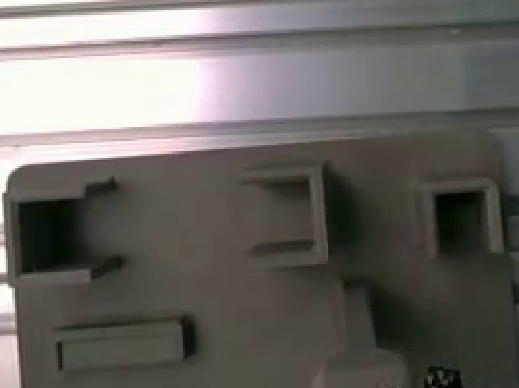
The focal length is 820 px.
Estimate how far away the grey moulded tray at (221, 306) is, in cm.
35.9
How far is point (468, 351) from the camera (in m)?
0.362
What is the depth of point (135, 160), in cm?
36.3
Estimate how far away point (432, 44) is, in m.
0.373
